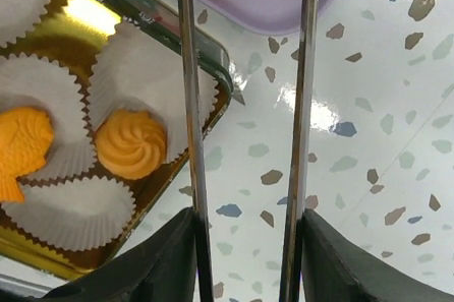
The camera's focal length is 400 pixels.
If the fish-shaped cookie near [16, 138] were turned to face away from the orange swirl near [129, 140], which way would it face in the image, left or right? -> left
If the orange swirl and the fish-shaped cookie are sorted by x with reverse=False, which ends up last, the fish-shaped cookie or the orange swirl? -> the orange swirl
